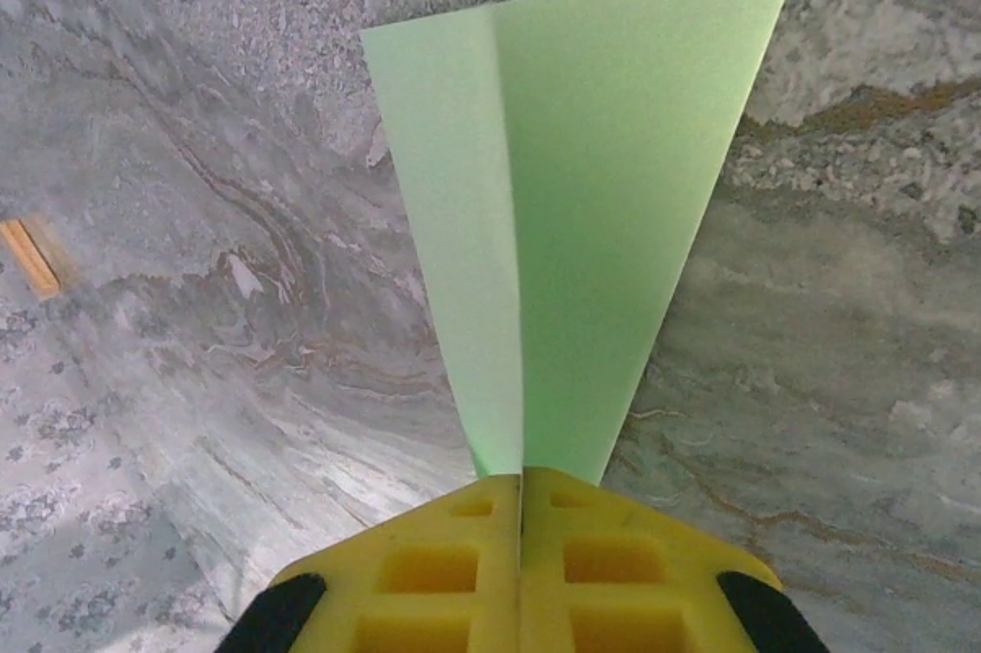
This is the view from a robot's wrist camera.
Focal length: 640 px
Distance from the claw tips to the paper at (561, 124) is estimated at 5.9 cm.
